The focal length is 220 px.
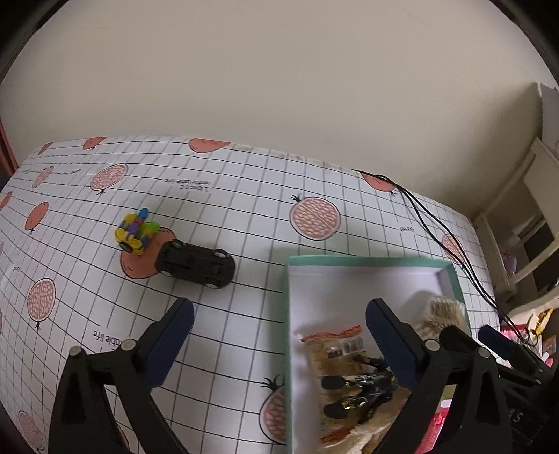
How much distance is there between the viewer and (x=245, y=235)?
0.227 meters

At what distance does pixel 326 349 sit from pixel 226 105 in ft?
1.167

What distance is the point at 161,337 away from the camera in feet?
0.236

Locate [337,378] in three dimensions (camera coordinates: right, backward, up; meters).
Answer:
(0.040, -0.122, -0.094)

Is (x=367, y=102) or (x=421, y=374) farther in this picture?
(x=367, y=102)

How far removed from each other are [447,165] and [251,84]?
39.4cm

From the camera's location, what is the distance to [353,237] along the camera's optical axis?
24.9cm

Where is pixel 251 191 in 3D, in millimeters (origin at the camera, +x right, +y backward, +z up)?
(-34, -264, 61)

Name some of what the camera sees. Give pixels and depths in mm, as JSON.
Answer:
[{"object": "teal box", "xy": [454, 276], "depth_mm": 207}, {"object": "black toy car", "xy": [196, 264], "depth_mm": 175}, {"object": "snack packet", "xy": [334, 349], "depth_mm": 150}, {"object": "desk", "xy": [245, 196], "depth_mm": 258}, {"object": "colourful block toy", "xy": [135, 232], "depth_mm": 173}]

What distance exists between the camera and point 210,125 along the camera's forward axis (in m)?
0.312

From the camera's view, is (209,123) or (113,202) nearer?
(113,202)

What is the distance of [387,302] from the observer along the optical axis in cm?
20.4

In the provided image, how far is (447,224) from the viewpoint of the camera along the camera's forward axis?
0.998 ft

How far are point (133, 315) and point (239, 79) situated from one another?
1.122 ft

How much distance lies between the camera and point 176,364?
14.6 cm

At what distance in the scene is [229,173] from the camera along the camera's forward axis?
27.8 centimetres

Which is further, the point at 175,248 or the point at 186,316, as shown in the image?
the point at 175,248

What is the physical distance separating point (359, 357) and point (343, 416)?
0.052 meters
